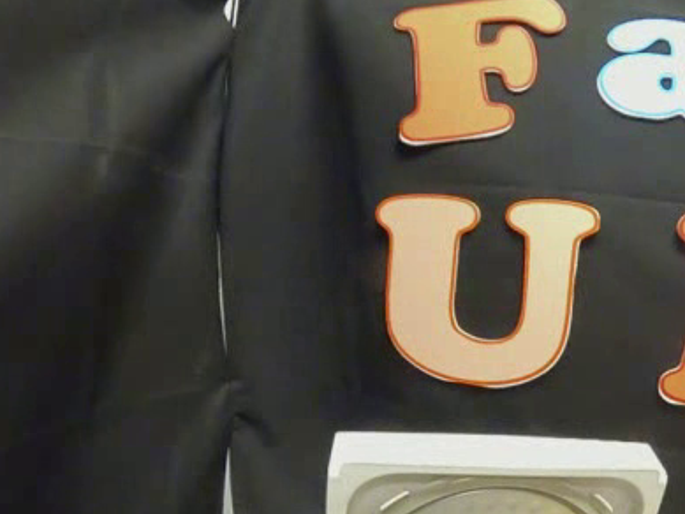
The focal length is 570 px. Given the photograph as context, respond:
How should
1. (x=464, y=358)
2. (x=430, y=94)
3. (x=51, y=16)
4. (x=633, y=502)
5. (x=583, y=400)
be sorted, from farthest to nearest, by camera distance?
(x=430, y=94), (x=464, y=358), (x=583, y=400), (x=51, y=16), (x=633, y=502)

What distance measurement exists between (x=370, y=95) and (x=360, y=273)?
0.347 metres

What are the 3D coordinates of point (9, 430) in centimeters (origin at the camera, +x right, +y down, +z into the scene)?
(-38.8, 19.3, 53.4)

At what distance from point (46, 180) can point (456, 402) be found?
2.235 feet

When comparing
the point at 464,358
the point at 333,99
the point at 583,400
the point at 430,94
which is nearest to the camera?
the point at 583,400

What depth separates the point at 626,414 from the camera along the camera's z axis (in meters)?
0.694

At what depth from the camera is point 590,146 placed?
0.770 metres

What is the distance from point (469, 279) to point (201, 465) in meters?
0.560

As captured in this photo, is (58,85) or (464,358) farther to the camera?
(464,358)

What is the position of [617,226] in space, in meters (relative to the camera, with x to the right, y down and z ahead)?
(0.383, -0.065, 0.736)

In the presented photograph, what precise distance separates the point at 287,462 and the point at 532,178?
67.8 cm

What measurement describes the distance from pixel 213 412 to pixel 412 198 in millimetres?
525

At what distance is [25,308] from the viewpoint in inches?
22.90

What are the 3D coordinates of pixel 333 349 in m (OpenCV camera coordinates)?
(-0.016, 0.175, 0.935)

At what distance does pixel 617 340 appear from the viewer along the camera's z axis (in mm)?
714

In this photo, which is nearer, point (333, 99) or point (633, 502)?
point (633, 502)

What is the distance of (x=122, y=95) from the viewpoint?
0.762 meters

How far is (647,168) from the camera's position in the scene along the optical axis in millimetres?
731

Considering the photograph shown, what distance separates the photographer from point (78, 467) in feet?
2.067

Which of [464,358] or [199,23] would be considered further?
[199,23]

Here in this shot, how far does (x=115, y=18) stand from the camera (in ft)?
2.434

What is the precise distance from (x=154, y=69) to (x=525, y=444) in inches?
32.04

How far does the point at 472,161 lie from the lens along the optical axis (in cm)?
84.2
